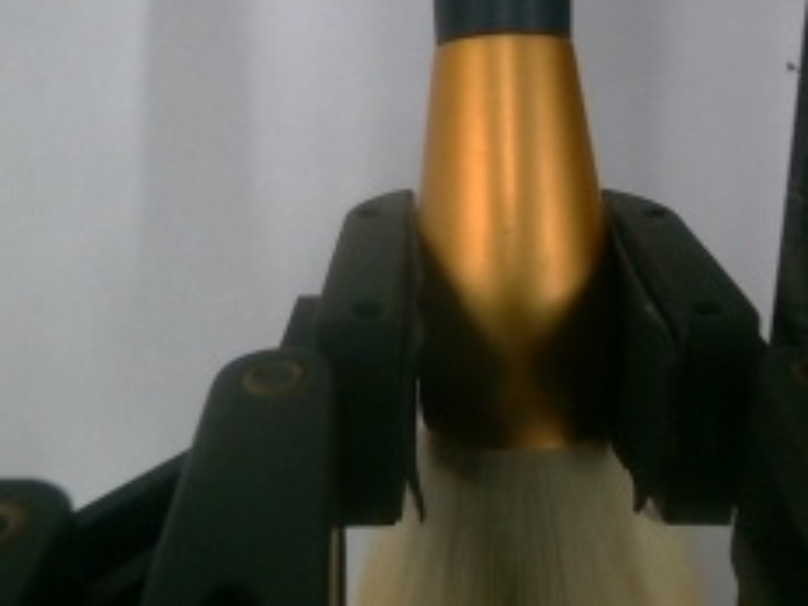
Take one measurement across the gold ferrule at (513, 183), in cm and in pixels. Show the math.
Actual span ≈ 4.0 cm
Edge pixels: (511, 36), (519, 445)
Span in pixels = √((519 - 511)² + (445 - 36)²) = 409 px
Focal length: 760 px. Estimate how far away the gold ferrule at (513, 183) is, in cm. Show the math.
Distance = focal length × actual span / span in pixels = 760 × 4.0 / 409 = 7.4 cm
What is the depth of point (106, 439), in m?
0.147
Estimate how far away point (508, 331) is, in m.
0.074
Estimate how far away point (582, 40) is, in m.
0.167
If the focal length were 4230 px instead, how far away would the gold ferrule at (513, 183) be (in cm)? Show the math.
Distance = focal length × actual span / span in pixels = 4230 × 4.0 / 409 = 41.4 cm
